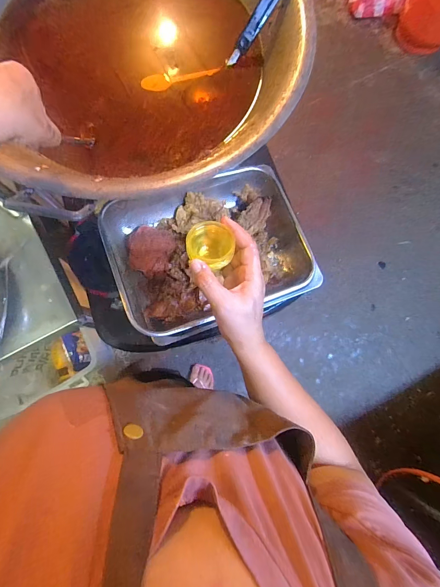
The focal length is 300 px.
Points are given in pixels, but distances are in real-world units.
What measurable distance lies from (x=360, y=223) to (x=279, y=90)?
121.6cm

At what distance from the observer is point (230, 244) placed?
13.48 inches

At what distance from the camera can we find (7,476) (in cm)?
18.1

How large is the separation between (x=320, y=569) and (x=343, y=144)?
1757 mm

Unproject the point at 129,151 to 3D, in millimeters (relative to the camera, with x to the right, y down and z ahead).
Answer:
(-140, -219, 468)

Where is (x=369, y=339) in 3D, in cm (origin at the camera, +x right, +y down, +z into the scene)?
(62.0, 18.9, 127.4)

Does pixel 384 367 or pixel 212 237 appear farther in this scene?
pixel 384 367

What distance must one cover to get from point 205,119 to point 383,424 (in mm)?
1297

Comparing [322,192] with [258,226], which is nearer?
[258,226]

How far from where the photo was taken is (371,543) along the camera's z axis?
21.6 centimetres

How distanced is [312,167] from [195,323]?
4.620ft

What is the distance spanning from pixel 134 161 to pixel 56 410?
1.214ft

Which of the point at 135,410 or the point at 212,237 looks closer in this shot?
the point at 135,410

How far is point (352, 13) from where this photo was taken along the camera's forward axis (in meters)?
1.79

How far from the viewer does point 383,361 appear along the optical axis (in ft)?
4.15

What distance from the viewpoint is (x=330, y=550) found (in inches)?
7.84

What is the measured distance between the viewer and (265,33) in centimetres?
49.6

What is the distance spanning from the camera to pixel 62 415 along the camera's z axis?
245mm

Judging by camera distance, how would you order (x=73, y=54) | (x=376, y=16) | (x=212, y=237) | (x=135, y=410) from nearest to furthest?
(x=135, y=410), (x=212, y=237), (x=73, y=54), (x=376, y=16)

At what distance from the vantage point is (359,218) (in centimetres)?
148.3

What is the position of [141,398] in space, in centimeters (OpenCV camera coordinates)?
(-7.7, 10.3, 29.5)

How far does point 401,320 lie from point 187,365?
93.7 centimetres

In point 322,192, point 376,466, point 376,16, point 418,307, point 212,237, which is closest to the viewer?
point 212,237
